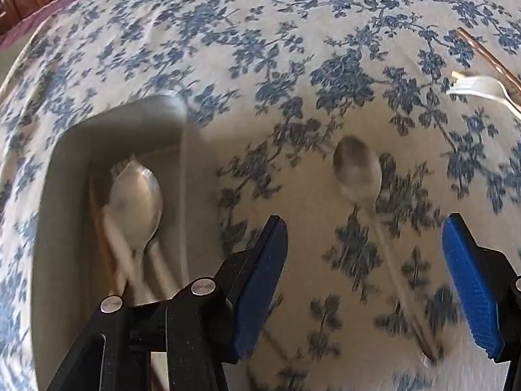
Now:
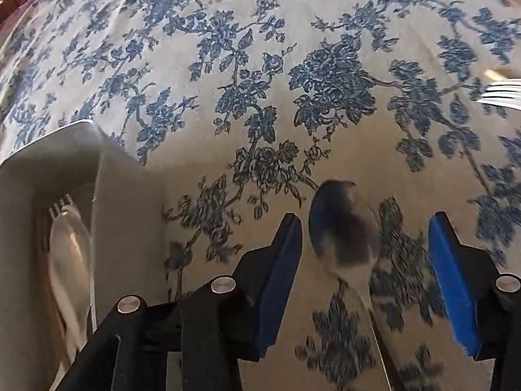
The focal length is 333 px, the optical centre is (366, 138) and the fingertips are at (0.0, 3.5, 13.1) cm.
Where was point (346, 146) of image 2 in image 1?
[355, 121]
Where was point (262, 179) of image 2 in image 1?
[295, 142]
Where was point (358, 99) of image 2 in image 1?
[362, 91]
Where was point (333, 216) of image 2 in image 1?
[348, 163]
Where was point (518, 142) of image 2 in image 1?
[475, 118]
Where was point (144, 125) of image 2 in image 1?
[193, 111]
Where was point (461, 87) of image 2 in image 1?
[434, 84]
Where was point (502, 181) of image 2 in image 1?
[464, 142]
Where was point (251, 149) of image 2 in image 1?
[285, 124]
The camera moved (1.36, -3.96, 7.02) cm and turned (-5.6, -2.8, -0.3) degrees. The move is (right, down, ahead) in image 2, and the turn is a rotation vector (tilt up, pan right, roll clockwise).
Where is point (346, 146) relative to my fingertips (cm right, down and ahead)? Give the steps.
In image 1: (355, 121)
Lens distortion: small
Without the rotation = (355, 121) rotated by (5.6, 2.8, 0.3) degrees = (371, 88)
Parallax in y = 88 - 146 = -58 px
Pixels from centre = 88 - 138 = -50 px
Depth = (focal length · move down - pixels from centre · move ahead) / parallax = (333 · (-3.96) - (-50) · 7.02) / (-58) = (-1318.68 - (-351)) / (-58) = -967.68 / (-58) = 16.7 cm
Right of the camera = (x - centre x) · depth / focal length = (346 - 366) · 16.7 / 333 = -1.0 cm
Down from the camera = (y - centre y) · depth / focal length = (146 - 138) · 16.7 / 333 = 0.4 cm
From the fingertips = (right, down, depth) - fingertips = (-1.0, 0.4, 16.7) - (0.0, 3.5, 13.1) = (-1.0, -3.1, 3.6) cm
Between the fingers? no
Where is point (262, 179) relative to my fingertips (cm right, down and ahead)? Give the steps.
In image 1: (295, 142)
Lens distortion: small
Without the rotation = (295, 142) rotated by (5.6, 2.8, 0.3) degrees = (312, 109)
Parallax in y = 109 - 179 = -70 px
Pixels from centre = 109 - 138 = -29 px
Depth = (focal length · move down - pixels from centre · move ahead) / parallax = (333 · (-3.96) - (-29) · 7.02) / (-70) = (-1318.68 - (-203.58)) / (-70) = -1115.1 / (-70) = 15.9 cm
Right of the camera ≈ -5.2 cm
Down from the camera ≈ 2.1 cm
From the fingertips = (right, down, depth) - fingertips = (-5.2, 2.1, 15.9) - (0.0, 3.5, 13.1) = (-5.2, -1.4, 2.8) cm
Between the fingers? no
